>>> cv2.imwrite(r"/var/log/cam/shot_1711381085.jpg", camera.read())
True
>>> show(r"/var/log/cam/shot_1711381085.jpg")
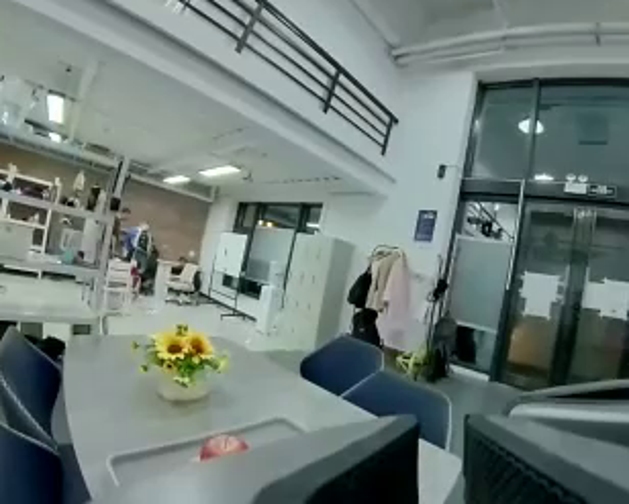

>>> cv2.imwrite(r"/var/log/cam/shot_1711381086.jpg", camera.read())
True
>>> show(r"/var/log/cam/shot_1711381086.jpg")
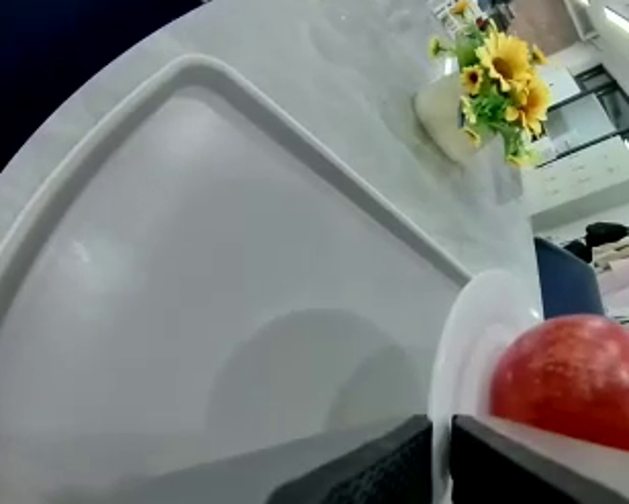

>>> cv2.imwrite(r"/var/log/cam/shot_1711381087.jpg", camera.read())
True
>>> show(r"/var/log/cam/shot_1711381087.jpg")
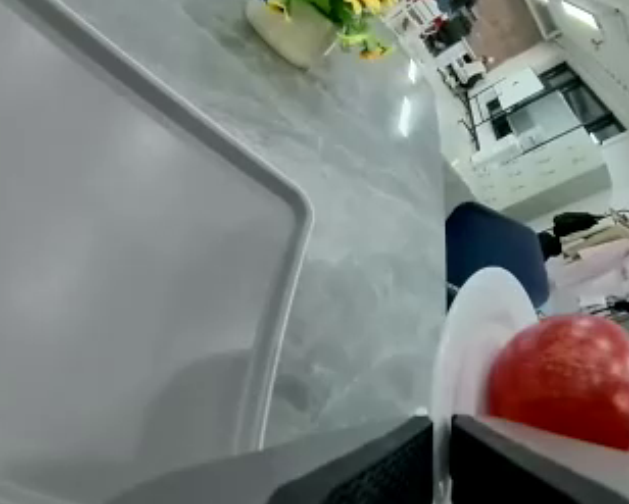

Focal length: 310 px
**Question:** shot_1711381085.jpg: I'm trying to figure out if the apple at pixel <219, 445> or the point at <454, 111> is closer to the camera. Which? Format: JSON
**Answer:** {"estimate": "apple at pixel <219, 445>"}

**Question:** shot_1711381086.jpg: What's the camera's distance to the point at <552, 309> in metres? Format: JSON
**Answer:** {"estimate_m": 0.67}

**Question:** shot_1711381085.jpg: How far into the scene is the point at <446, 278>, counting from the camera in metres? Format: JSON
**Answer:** {"estimate_m": 3.65}

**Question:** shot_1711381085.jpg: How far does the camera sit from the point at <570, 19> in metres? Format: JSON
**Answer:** {"estimate_m": 2.50}

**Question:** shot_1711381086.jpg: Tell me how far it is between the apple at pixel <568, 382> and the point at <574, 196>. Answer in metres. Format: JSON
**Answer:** {"estimate_m": 4.05}

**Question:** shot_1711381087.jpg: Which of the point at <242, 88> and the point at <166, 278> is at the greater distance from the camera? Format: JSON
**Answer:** {"estimate": "point at <242, 88>"}

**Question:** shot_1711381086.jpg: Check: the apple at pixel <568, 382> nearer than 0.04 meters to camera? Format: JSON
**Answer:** {"estimate": false}

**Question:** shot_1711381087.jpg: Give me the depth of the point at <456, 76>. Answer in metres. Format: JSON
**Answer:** {"estimate_m": 5.22}

